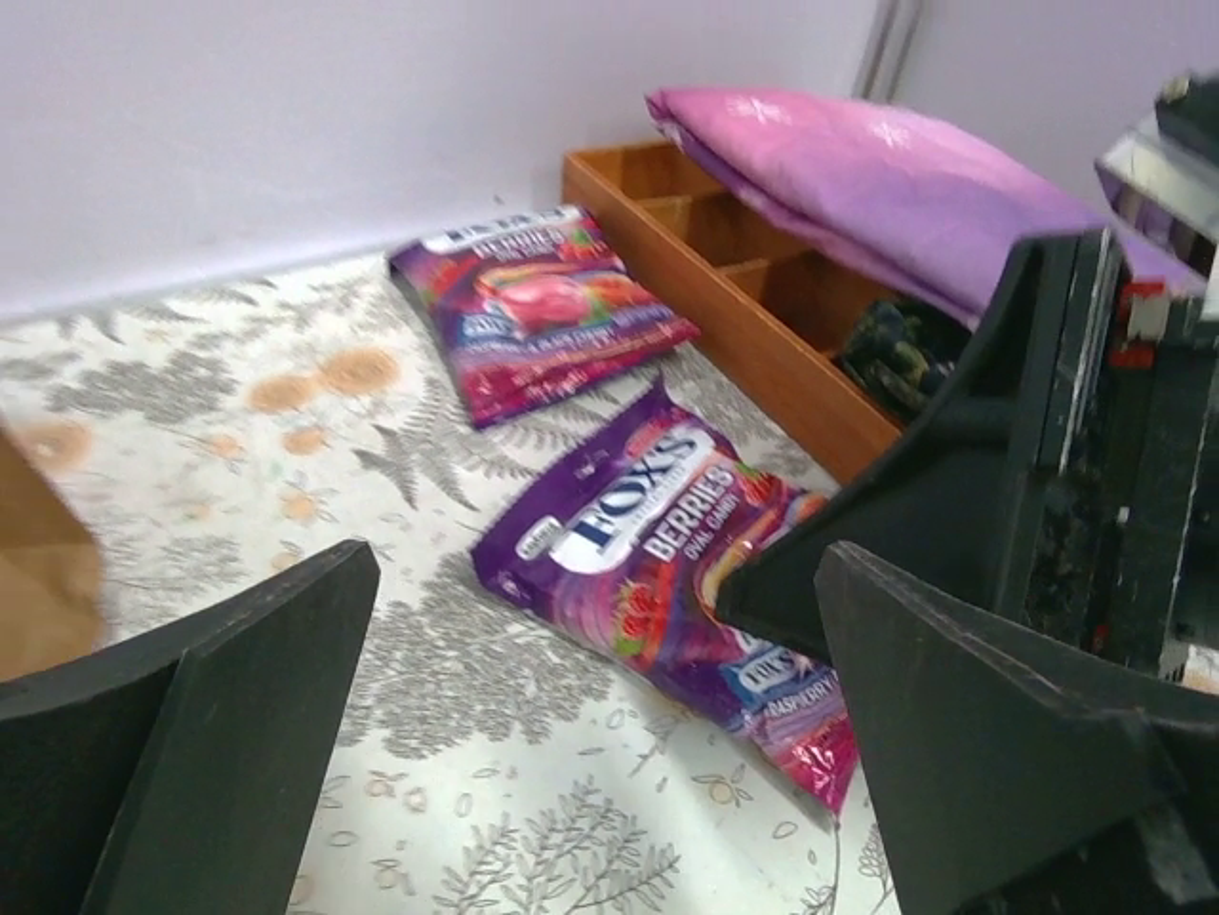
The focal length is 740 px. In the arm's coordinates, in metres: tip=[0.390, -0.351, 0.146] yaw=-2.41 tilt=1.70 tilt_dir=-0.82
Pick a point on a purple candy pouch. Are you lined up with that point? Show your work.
Purple candy pouch: pixel (619, 548)
Spot straight below the gripper: (554, 827)
Offset right in the picture ~ 0.017 m
Offset up in the picture ~ 0.096 m
Picture right, in the arm's axes = (cos(yaw), sin(yaw)) = (cos(-2.41), sin(-2.41)) = (-0.744, -0.668)
Picture up, in the arm's axes = (-sin(yaw), cos(yaw)) = (0.668, -0.744)
Move = offset right * picture right + offset up * picture up = 0.017 * (-0.744, -0.668) + 0.096 * (0.668, -0.744) = (0.051, -0.083) m
Target = tip + move = (0.390, -0.351) + (0.051, -0.083) = (0.441, -0.434) m
Distance to move = sqrt(0.051**2 + (-0.083)**2) = 0.097 m
Lined up (within 0.02 m)? 0.097 >= 0.02, so no
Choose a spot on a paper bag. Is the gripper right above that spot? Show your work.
Paper bag: pixel (48, 551)
Spot straight below the gripper: (554, 827)
Offset right in the picture ~ -0.178 m
Offset up in the picture ~ 0.065 m
Picture right, in the arm's axes = (cos(yaw), sin(yaw)) = (cos(-2.41), sin(-2.41)) = (-0.744, -0.668)
Picture up, in the arm's axes = (-sin(yaw), cos(yaw)) = (0.668, -0.744)
Move = offset right * picture right + offset up * picture up = -0.178 * (-0.744, -0.668) + 0.065 * (0.668, -0.744) = (0.176, 0.071) m
Target = tip + move = (0.390, -0.351) + (0.176, 0.071) = (0.566, -0.280) m
Distance to move = sqrt(0.176**2 + 0.071**2) = 0.190 m
Lined up (within 0.02 m)? 0.190 >= 0.02, so no
